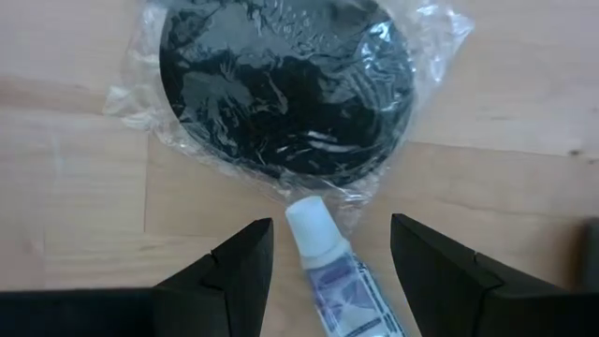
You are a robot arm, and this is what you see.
Query: Tell me whether the cap @ (314, 229) is above or below the gripper axis in the wrist view, and how far.
Result: down 0.3 cm
Query: What's the lateral misalignment of the cap @ (314, 229) relative to the jaws?
Result: left 0.5 cm
